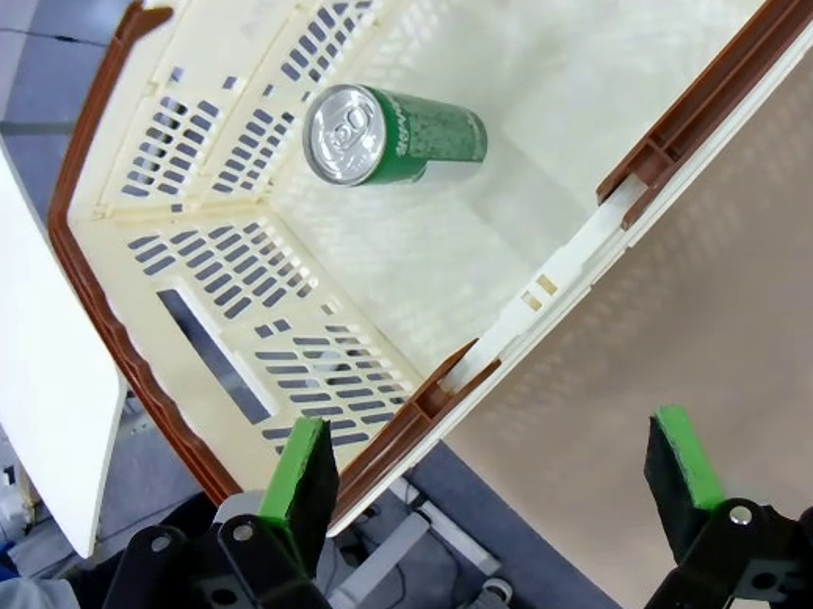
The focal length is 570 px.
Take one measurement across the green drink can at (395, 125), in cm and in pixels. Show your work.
Actual size ≈ 4.6 cm
Endpoints: (395, 94), (395, 182)
Size in pixels = 182 - 94 = 88 px
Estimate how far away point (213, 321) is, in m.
0.321
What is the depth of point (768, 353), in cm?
33.5
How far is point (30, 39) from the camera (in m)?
2.098
